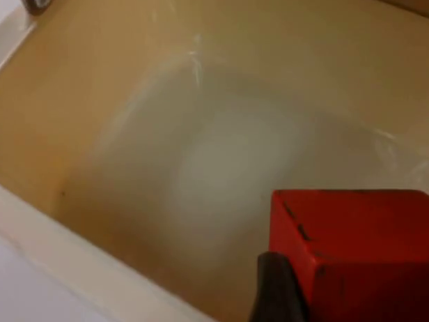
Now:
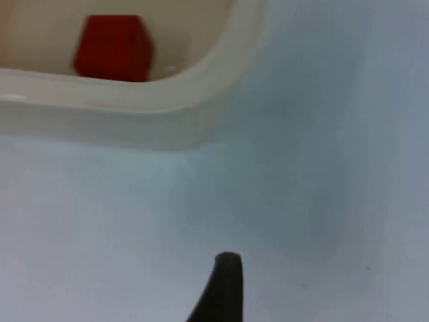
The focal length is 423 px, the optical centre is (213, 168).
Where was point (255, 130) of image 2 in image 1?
out of view
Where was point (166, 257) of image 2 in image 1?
out of view
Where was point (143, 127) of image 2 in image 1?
out of view
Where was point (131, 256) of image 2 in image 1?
out of view
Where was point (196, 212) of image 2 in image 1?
out of view
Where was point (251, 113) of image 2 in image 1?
out of view
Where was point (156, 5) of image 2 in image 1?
[372, 188]
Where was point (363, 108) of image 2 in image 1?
out of view
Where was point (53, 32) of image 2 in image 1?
[244, 176]
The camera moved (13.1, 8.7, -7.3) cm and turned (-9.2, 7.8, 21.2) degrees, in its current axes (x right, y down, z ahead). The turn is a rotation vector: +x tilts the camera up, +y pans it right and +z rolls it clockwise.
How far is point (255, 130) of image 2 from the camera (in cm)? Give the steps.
Match in image 1: out of view, so can't triangulate
Estimated depth ≈ 40.5 cm
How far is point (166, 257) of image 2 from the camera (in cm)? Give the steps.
Match in image 1: out of view, so can't triangulate
Estimated depth ≈ 37.4 cm
